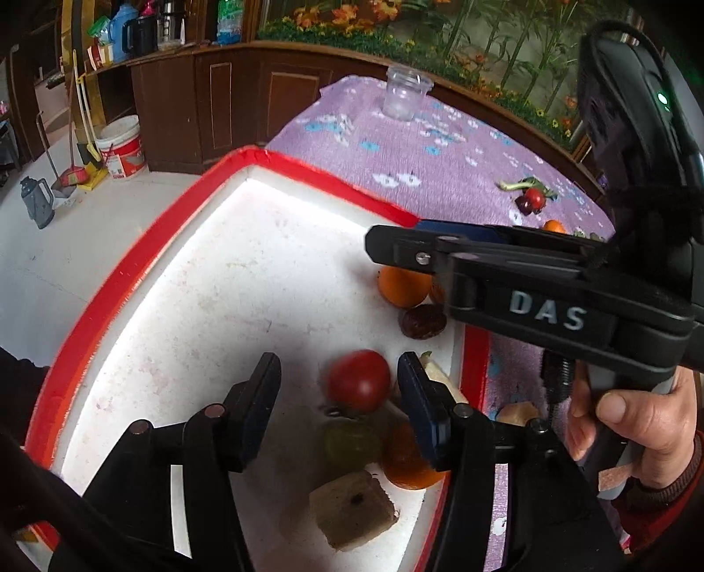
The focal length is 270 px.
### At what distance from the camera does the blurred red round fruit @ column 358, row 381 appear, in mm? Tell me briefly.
Roughly 118 millimetres from the viewpoint.

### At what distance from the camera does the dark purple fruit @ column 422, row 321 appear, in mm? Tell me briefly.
Roughly 154 millimetres from the viewpoint.

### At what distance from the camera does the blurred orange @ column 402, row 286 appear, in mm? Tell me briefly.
Roughly 155 millimetres from the viewpoint.

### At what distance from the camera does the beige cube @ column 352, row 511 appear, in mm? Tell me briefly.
Roughly 75 millimetres from the viewpoint.

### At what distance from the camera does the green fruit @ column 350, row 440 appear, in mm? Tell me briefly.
Roughly 107 millimetres from the viewpoint.

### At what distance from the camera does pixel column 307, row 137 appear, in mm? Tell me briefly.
Roughly 269 millimetres from the viewpoint.

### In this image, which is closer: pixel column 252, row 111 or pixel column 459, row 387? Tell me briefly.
Going with pixel column 459, row 387.

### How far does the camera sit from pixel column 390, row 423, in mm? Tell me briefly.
I'd say 127 millimetres.

